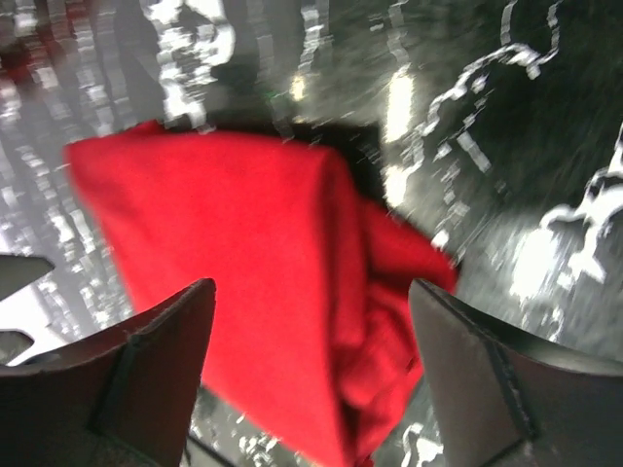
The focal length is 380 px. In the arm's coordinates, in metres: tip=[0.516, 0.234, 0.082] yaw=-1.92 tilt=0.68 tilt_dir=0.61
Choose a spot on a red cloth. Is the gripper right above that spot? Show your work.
Red cloth: at (312, 267)
Where the gripper would land: (369, 234)
Gap right in the image ≈ -0.017 m
Gap up in the image ≈ -0.012 m
Image right, in the arm's axes = (cos(yaw), sin(yaw)) = (cos(-1.92), sin(-1.92)) = (-0.342, -0.940)
Image up, in the arm's axes = (-sin(yaw), cos(yaw)) = (0.940, -0.342)
Move = gap right × image right + gap up × image up = -0.017 × (-0.342, -0.940) + (-0.012) × (0.940, -0.342) = (-0.005, 0.020) m
Target = tip + move = (0.516, 0.234) + (-0.005, 0.020) = (0.511, 0.254) m
Distance to move = √((-0.005)² + 0.020²) = 0.021 m
Lined up (within 0.02 m)? 0.021 ≥ 0.02, so no
